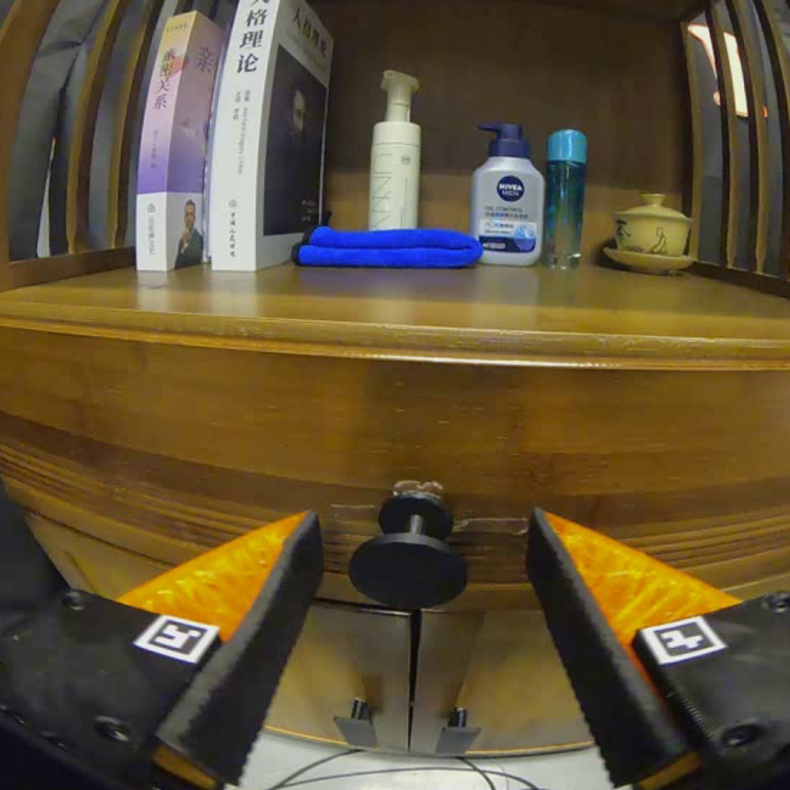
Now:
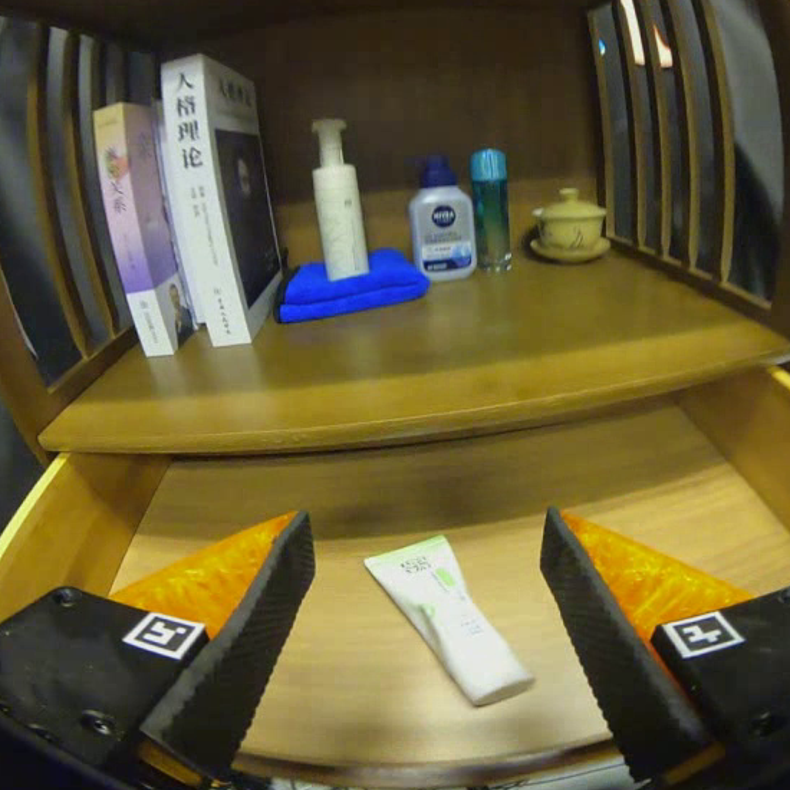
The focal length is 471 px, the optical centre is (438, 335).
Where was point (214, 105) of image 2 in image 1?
[285, 25]
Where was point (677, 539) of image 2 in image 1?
hidden
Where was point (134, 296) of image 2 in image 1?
[144, 198]
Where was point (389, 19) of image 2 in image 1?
[484, 6]
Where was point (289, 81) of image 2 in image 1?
[368, 49]
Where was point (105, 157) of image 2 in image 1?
[163, 57]
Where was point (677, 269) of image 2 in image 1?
[773, 281]
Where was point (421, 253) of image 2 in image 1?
[479, 225]
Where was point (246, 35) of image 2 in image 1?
[334, 2]
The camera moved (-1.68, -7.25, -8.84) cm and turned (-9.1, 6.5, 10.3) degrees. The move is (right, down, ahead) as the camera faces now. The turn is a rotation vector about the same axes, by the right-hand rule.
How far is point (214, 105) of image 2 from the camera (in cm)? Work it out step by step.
Same point in image 1: (285, 25)
Lens distortion: too large to triangulate
Depth by eye ~ 29.5 cm
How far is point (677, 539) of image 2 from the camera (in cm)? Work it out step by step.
Same point in image 1: hidden, so can't triangulate
Depth by eye ~ 24.7 cm
